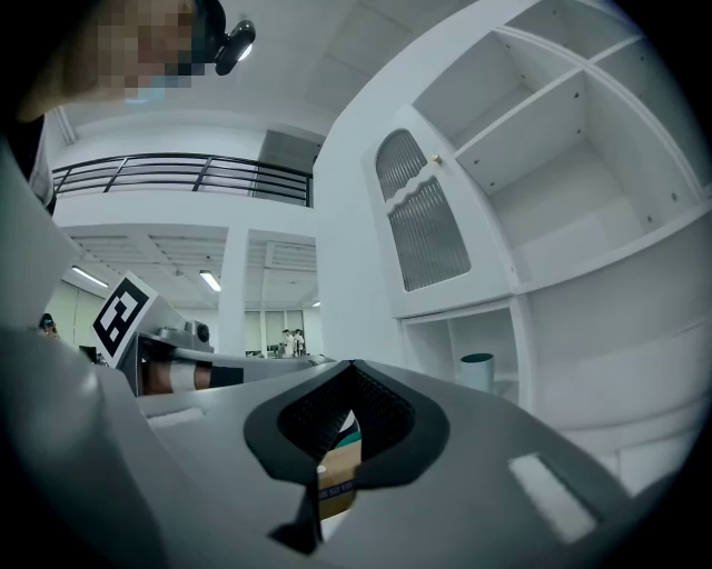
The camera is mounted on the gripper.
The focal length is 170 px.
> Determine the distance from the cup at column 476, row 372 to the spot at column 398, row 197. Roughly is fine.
0.47 metres
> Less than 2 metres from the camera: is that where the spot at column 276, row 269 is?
Nope
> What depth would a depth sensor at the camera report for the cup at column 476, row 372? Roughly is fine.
0.29 metres
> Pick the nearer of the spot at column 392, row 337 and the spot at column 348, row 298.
The spot at column 392, row 337
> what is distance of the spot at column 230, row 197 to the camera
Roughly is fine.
1.46 metres
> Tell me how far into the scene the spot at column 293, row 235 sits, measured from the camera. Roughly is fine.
1.78 metres
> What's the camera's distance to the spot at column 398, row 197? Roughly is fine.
0.43 metres
